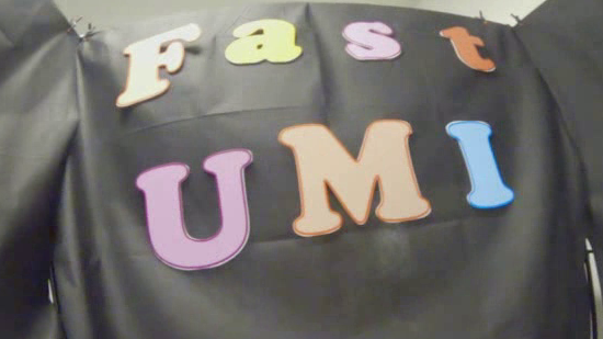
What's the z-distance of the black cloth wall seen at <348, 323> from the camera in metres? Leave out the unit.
0.663
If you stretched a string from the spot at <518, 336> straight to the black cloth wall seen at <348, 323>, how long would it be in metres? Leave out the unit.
0.432
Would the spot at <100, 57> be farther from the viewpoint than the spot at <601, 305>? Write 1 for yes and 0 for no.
1
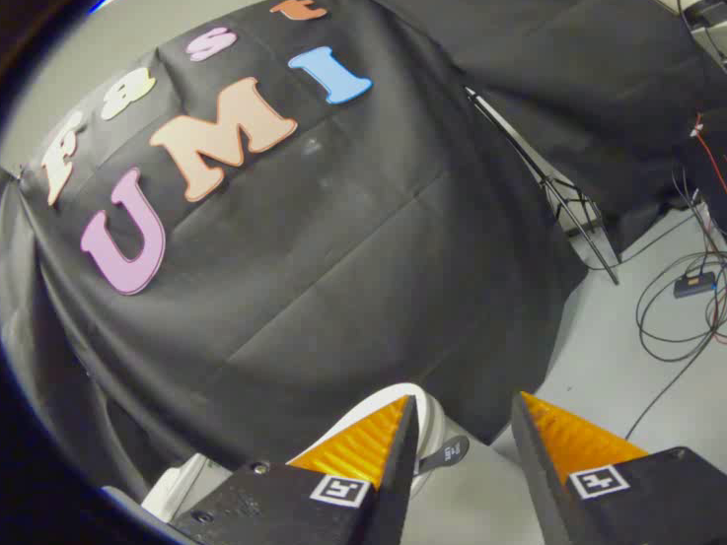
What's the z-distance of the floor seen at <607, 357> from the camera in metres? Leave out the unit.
0.552
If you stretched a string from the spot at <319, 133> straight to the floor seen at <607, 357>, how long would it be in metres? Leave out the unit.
0.949
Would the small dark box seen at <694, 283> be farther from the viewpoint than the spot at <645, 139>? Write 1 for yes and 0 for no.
0
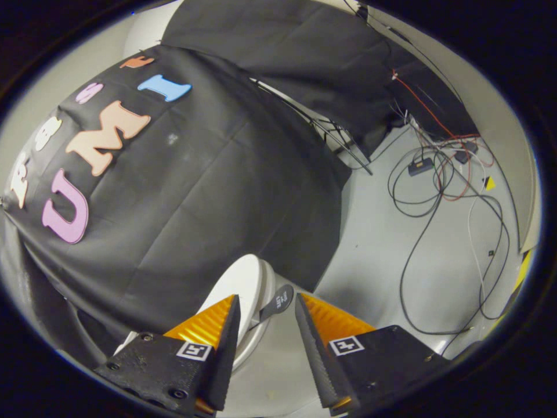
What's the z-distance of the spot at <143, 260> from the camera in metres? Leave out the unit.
0.492
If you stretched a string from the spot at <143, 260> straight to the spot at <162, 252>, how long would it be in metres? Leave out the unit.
0.088
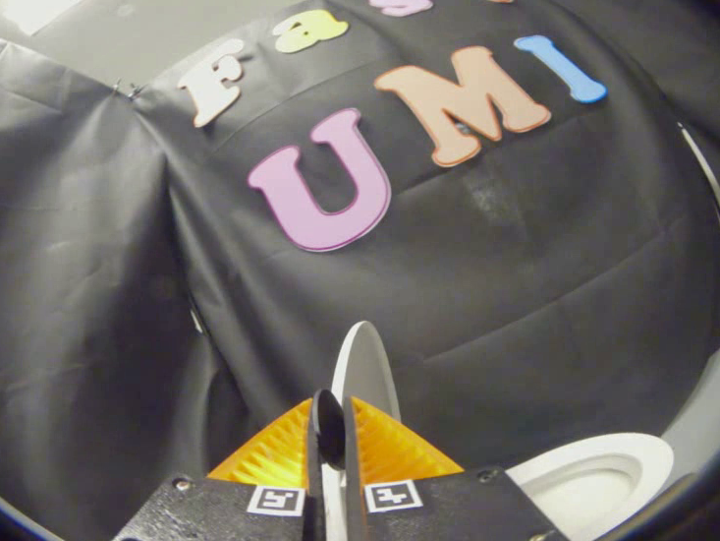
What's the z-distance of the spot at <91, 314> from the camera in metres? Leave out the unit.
0.347
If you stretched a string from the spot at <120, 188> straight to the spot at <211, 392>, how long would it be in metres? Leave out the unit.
0.566
